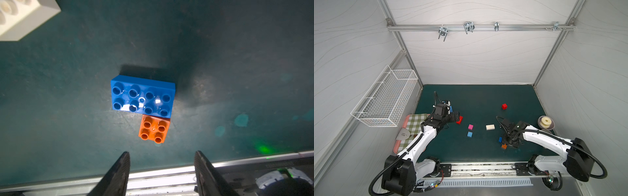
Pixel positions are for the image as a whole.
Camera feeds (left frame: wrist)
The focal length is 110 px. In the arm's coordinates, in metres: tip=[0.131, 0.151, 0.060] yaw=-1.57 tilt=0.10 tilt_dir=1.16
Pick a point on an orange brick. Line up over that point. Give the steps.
Orange brick: pixel (154, 129)
Spot straight below the gripper: (161, 131)
Offset right in the picture ≈ -0.010 m
Offset up in the picture ≈ 0.000 m
Picture right, in the arm's axes = (cos(yaw), sin(yaw)) = (cos(-1.57), sin(-1.57)) = (0.001, -1.000)
Picture up, in the arm's axes = (-sin(yaw), cos(yaw)) = (1.000, 0.001)
Move = offset right × picture right + offset up × picture up = -0.010 × (0.001, -1.000) + 0.000 × (1.000, 0.001) = (0.000, 0.010) m
New position = tip + move = (0.131, 0.151) + (0.000, 0.010) = (0.131, 0.161) m
Distance to move = √(0.000² + 0.010²) = 0.010 m
Lined up before the move (within 0.02 m)? 0.010 < 0.02, so yes
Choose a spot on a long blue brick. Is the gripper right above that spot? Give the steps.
Long blue brick: pixel (143, 97)
Spot straight below the gripper: (161, 131)
Offset right in the picture ≈ -0.021 m
Offset up in the picture ≈ 0.040 m
Picture right, in the arm's axes = (cos(yaw), sin(yaw)) = (cos(-1.57), sin(-1.57)) = (0.001, -1.000)
Picture up, in the arm's axes = (-sin(yaw), cos(yaw)) = (1.000, 0.001)
Move = offset right × picture right + offset up × picture up = -0.021 × (0.001, -1.000) + 0.040 × (1.000, 0.001) = (0.040, 0.021) m
New position = tip + move = (0.131, 0.151) + (0.040, 0.021) = (0.171, 0.172) m
Distance to move = √(0.040² + 0.021²) = 0.045 m
Lined up (within 0.02 m)? 0.045 ≥ 0.02, so no
